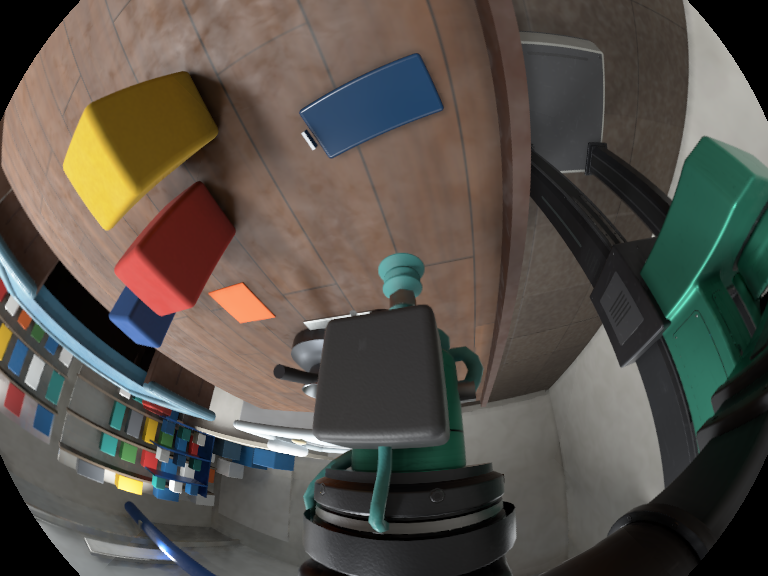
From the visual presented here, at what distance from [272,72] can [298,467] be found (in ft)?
19.214

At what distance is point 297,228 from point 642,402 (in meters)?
2.876

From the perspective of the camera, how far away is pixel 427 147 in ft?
0.711

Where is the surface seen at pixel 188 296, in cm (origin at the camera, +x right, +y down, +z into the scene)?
(-19.5, 0.8, 19.9)

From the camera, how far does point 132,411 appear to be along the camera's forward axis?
225.5 centimetres

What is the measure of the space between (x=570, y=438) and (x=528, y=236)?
3.715m

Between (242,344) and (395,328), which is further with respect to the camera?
(242,344)

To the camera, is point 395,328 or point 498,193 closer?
point 395,328

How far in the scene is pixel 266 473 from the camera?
404.3 centimetres

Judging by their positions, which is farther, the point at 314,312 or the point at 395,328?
the point at 314,312

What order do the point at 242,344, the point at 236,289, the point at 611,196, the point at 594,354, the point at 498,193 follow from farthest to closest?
the point at 594,354, the point at 611,196, the point at 242,344, the point at 236,289, the point at 498,193

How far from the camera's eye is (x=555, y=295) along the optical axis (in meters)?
1.655

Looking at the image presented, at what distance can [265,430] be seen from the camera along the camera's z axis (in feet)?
5.427

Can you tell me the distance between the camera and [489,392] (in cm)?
71.8

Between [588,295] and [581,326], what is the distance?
603mm

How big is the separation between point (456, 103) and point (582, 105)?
2.668ft

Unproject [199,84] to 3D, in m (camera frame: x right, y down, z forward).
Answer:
(-0.183, -0.202, 0.143)

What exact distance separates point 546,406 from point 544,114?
188.79 inches

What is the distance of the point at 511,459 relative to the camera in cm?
325.7

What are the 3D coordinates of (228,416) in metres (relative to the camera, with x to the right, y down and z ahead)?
(-2.434, 2.012, 3.067)

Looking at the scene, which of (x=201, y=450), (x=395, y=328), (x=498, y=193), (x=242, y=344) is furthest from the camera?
(x=201, y=450)

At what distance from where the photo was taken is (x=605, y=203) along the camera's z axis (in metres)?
1.013

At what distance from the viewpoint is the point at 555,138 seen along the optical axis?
616mm
